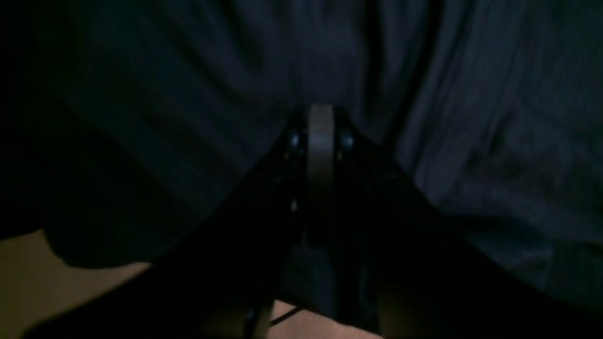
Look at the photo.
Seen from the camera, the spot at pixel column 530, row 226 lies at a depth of 0.152 meters.
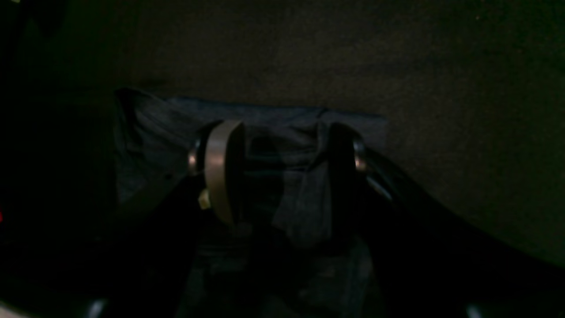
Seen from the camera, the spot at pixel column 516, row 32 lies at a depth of 0.120 meters.
